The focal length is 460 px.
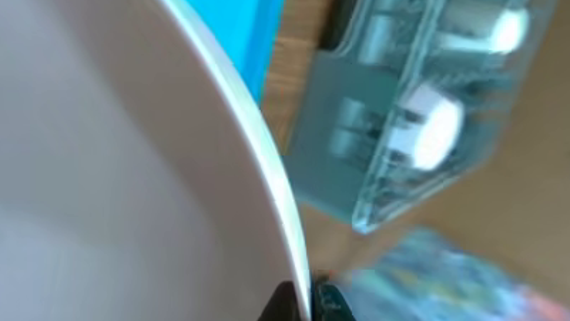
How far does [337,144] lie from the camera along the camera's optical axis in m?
0.47

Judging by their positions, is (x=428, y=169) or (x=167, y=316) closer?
(x=167, y=316)

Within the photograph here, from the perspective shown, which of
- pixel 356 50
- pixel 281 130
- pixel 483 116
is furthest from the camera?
pixel 483 116

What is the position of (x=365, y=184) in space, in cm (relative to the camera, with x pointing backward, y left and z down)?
(-46.4, -8.1, 2.4)

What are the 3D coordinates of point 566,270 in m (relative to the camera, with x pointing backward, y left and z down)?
(-0.930, -0.579, 0.226)

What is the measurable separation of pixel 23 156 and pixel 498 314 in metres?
0.99

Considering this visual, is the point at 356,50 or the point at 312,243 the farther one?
the point at 312,243

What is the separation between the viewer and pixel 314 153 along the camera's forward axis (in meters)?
0.49

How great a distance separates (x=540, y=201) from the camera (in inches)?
36.55

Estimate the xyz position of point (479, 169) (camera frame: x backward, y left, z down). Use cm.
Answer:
(-97.7, -41.8, 1.8)

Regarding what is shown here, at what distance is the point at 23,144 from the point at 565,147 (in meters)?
0.98

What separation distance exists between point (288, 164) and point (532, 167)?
65.6 centimetres

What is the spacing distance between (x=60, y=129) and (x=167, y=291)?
0.04m

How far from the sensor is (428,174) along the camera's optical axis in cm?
67.3

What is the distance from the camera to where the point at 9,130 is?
108 mm

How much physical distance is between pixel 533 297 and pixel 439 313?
0.791ft

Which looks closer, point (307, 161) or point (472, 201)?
point (307, 161)

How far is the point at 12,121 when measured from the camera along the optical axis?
0.352ft

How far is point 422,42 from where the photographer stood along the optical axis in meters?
0.41

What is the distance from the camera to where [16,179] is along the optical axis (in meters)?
0.11

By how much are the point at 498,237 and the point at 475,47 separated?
1.835 feet

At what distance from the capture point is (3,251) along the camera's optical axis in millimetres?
120

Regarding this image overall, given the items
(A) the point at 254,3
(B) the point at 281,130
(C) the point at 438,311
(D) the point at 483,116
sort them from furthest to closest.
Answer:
(C) the point at 438,311 > (D) the point at 483,116 > (B) the point at 281,130 > (A) the point at 254,3
